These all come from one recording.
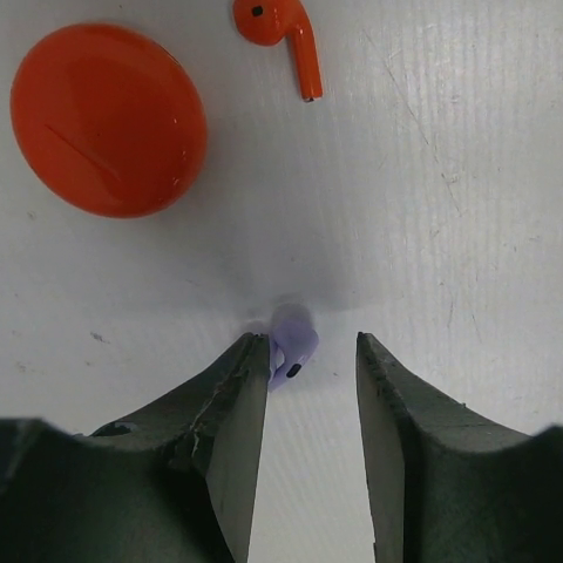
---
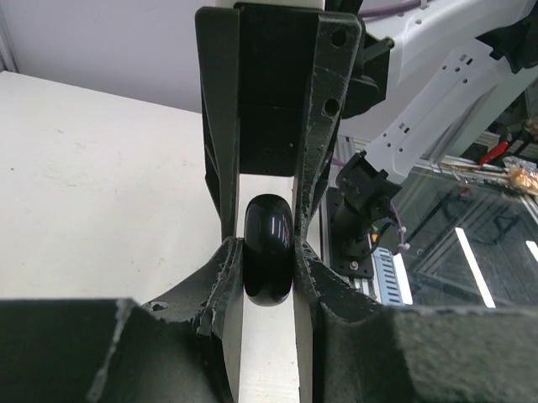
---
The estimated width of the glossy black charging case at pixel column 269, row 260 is 1.9 cm.
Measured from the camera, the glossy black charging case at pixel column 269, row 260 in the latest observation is 12.5 cm away.
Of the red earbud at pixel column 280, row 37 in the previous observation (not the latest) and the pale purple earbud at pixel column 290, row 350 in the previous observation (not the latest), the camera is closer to the red earbud.
